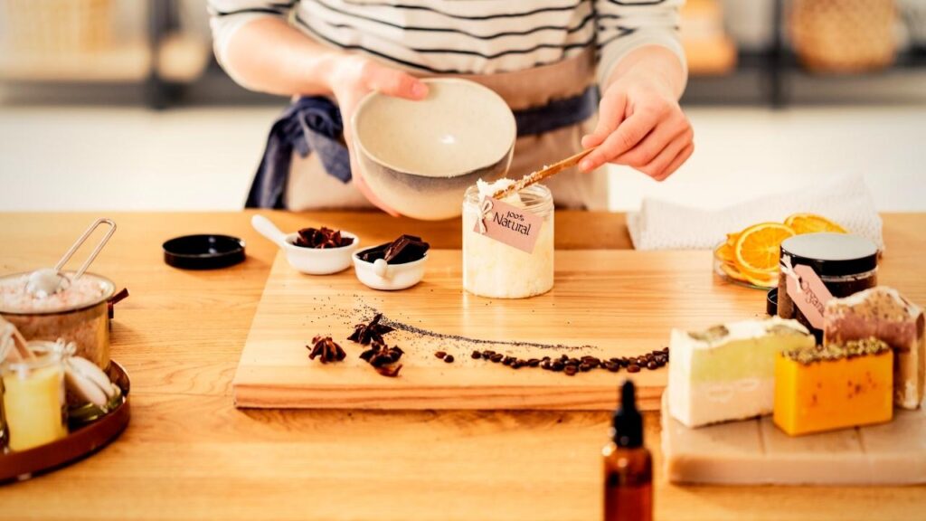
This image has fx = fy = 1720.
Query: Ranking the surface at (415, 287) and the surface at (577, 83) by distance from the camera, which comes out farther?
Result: the surface at (577, 83)
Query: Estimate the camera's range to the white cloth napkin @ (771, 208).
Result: approximately 165 cm
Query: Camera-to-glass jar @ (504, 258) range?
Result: approximately 146 cm
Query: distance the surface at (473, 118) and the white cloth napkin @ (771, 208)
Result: approximately 30 cm
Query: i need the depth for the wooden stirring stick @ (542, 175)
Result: approximately 146 cm
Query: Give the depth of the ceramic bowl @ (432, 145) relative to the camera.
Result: approximately 162 cm
